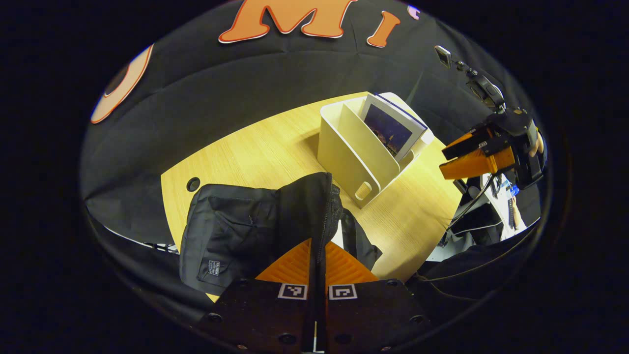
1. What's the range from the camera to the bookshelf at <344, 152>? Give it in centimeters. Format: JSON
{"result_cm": 35.7}
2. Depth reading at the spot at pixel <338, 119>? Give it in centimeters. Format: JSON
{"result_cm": 41.3}
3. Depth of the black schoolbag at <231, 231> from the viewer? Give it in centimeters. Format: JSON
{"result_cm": 31.5}
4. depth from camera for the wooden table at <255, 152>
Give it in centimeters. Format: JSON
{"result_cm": 50.0}
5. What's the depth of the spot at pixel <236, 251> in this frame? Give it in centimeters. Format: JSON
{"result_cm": 29.5}
